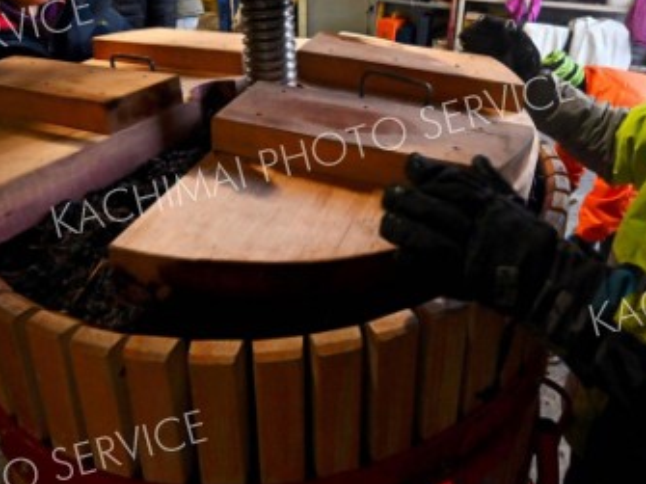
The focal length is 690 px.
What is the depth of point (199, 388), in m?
0.714
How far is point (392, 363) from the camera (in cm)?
74.1
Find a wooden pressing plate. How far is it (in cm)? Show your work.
Pixel: (299, 211)
Opposite edges: (130, 276), (527, 122)
Apparent span = √((527 - 130)² + (276 - 122)²) = 426 px
Physical span ≈ 49.6 cm
Distance = focal length · physical span / apparent span = 690 · 49.6 / 426 = 80.3 cm
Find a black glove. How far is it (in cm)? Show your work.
Pixel: (484, 242)
Opposite edges: (390, 188), (587, 299)
Apparent span = √((587 - 390)² + (299 - 188)²) = 226 px
Physical span ≈ 24.6 cm
Distance = focal length · physical span / apparent span = 690 · 24.6 / 226 = 75.1 cm
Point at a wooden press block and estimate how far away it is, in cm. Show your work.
Pixel: (361, 134)
Opposite edges: (215, 122), (535, 145)
Apparent span = √((535 - 215)² + (145 - 122)²) = 321 px
Physical span ≈ 41.7 cm
Distance = focal length · physical span / apparent span = 690 · 41.7 / 321 = 89.6 cm
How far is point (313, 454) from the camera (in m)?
0.784
